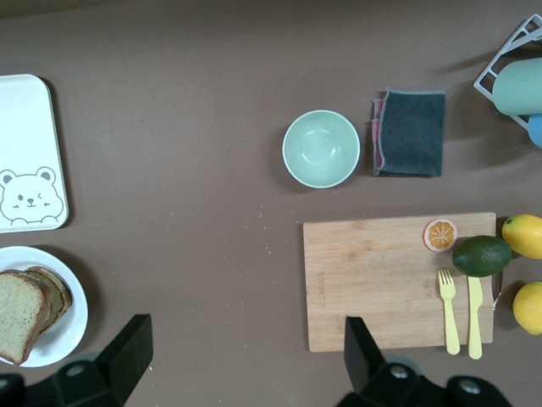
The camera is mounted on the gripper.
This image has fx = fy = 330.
What is the projected distance from the fingertips to the green bowl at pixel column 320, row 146 along the approach direction? 0.399 metres.
Which way is the green bowl, left or right of the gripper jaws? Right.
In the wrist-mounted camera's frame, is an up or a down shift needed to point at the green bowl? Up.
